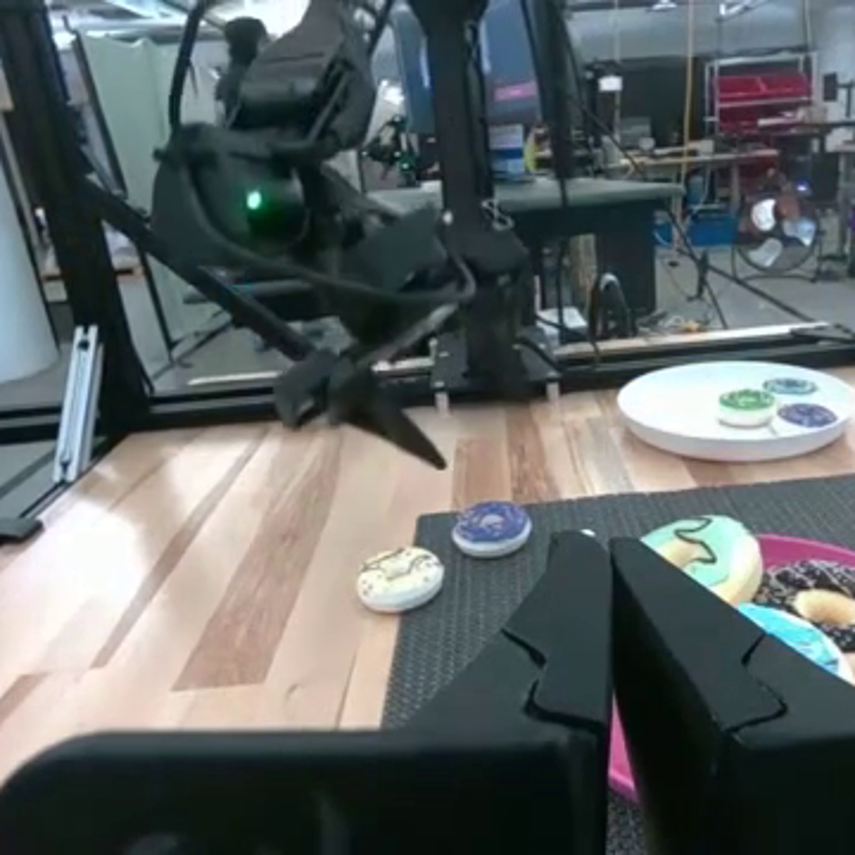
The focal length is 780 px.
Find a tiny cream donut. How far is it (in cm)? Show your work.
Pixel: (400, 580)
Opposite edges: (357, 579), (442, 579)
Size in the image = 442 - 357 = 85 px
Actual size ≈ 4.9 cm
Depth = focal length · actual size / size in the image = 780 · 4.9 / 85 = 45.0 cm
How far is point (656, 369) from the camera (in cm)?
77.5
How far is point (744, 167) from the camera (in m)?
3.660
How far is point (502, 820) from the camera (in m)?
0.037
